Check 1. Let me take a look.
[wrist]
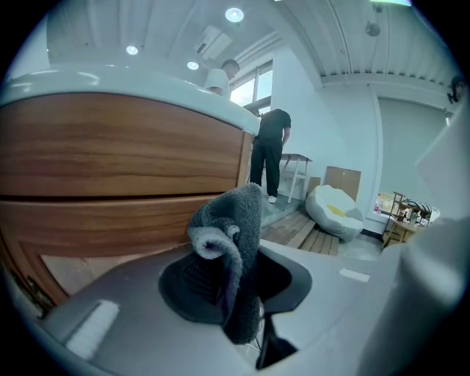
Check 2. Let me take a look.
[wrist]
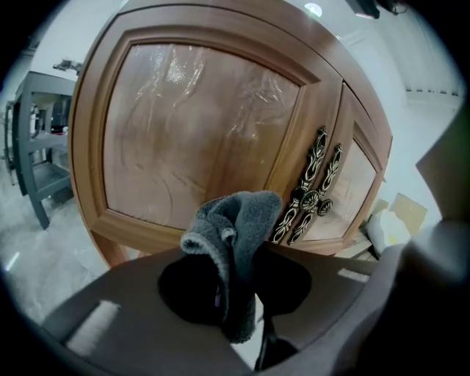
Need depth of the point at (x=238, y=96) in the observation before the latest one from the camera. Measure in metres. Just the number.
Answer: 4.01
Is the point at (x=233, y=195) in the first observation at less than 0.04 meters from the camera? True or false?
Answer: false
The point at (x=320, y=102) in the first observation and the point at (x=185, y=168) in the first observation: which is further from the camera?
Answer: point at (x=320, y=102) in the first observation
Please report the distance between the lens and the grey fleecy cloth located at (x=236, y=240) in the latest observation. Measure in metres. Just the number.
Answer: 0.08
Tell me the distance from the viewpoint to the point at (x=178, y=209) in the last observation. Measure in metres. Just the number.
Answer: 0.10
